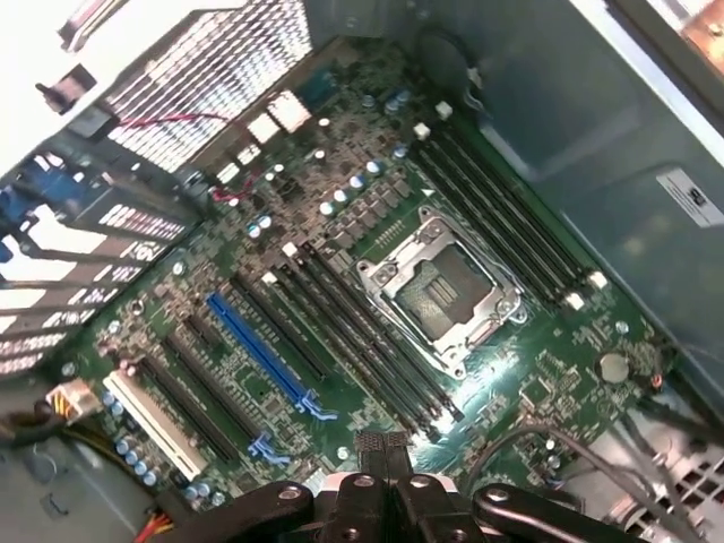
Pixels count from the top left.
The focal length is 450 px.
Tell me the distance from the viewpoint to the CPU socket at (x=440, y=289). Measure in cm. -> About 29.7cm
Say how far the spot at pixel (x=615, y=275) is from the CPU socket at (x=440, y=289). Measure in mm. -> About 116mm
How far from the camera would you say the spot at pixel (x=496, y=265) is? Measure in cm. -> About 29.6cm
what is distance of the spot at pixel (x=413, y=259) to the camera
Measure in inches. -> About 11.5in
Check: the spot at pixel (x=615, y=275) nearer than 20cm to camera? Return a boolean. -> False
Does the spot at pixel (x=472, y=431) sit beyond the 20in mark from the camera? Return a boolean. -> False
